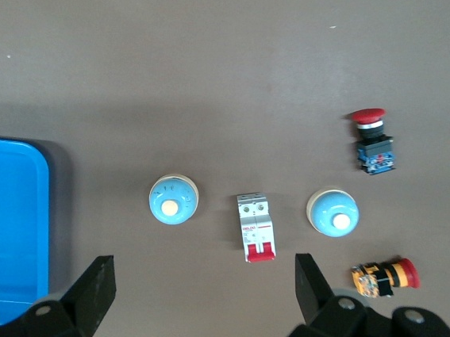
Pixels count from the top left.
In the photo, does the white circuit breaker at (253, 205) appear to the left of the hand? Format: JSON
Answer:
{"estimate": false}
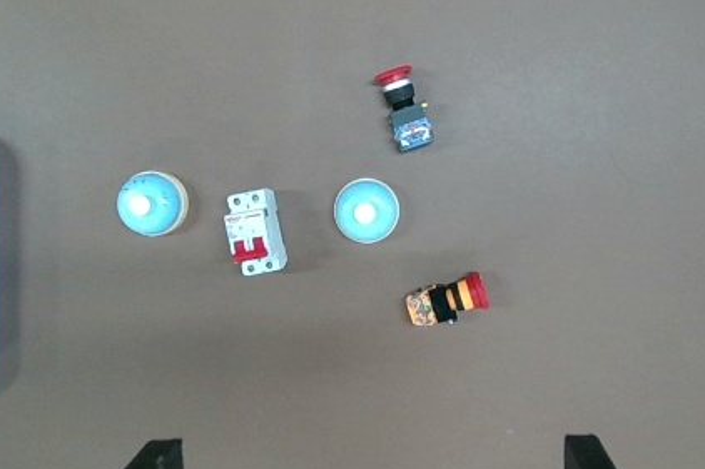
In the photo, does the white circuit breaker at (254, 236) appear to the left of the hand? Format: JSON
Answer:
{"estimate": true}
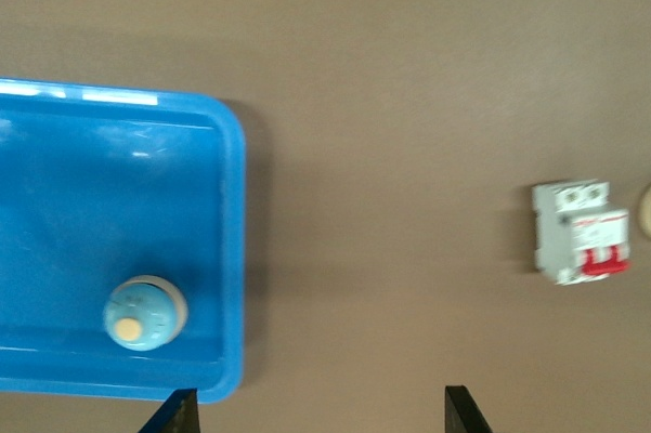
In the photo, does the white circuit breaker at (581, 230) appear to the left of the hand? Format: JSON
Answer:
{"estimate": false}
